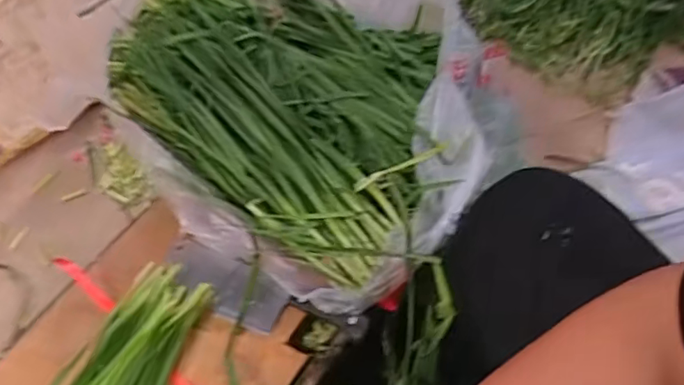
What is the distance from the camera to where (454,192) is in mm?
679

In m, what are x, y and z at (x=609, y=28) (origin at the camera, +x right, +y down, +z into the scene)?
(0.576, -0.356, 1.255)

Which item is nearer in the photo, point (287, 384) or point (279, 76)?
point (287, 384)

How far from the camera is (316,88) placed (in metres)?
0.757

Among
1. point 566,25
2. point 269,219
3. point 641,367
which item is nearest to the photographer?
point 641,367

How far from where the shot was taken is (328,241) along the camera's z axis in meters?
0.642

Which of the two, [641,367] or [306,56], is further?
[306,56]

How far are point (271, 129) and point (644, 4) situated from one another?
977 millimetres

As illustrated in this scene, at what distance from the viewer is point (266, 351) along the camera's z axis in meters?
0.624

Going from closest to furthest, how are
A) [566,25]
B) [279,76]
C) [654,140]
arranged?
[279,76], [654,140], [566,25]

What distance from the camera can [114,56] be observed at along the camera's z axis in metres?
0.774

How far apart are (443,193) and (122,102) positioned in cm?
46.3

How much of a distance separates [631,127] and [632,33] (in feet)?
0.765

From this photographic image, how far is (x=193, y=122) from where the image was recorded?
2.298 ft

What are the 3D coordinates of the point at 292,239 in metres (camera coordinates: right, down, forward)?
(-0.058, 0.054, 0.638)

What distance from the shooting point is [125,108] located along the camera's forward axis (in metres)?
0.772

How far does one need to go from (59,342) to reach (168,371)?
0.550 ft

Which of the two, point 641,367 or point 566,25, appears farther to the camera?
point 566,25

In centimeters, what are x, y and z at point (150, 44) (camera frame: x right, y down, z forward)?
(-26.3, -20.3, 74.9)

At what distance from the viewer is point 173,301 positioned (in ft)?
2.003

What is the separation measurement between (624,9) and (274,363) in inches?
43.45

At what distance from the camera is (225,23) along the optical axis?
2.492 ft

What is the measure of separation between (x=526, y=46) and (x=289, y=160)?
0.847 m
